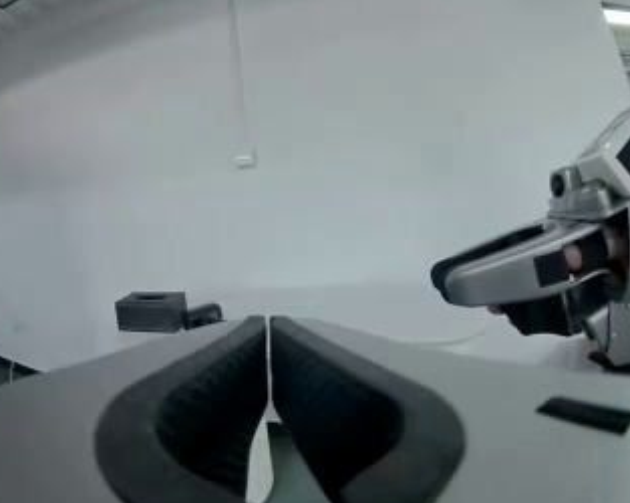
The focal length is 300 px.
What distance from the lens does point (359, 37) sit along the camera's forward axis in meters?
1.104

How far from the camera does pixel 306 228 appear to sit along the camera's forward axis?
1.270 meters

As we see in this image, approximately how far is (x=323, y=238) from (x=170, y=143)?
823 mm

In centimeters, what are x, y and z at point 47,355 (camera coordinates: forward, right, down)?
(154.9, -165.6, 79.1)

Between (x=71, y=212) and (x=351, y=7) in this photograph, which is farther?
(x=71, y=212)

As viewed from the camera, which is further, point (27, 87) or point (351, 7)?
point (27, 87)

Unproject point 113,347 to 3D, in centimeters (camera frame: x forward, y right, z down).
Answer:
(146.3, -105.2, 57.8)

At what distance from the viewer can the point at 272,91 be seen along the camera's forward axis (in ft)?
3.825

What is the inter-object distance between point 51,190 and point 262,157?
129.8cm

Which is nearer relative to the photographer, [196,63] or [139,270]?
[196,63]

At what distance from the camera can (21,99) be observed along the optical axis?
1.244 metres

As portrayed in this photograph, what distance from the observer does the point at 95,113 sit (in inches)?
48.33

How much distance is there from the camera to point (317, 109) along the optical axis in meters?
1.174

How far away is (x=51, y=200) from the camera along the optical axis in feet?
4.410

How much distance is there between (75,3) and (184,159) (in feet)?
4.652

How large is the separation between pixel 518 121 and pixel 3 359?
3.540 metres

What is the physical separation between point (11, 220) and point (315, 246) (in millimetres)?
1955

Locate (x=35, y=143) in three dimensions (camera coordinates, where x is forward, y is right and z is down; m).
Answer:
(1.289, -1.691, -0.561)

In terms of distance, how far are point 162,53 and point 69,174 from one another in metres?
0.861

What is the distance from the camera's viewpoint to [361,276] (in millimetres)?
1296

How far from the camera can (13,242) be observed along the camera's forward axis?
1429 mm
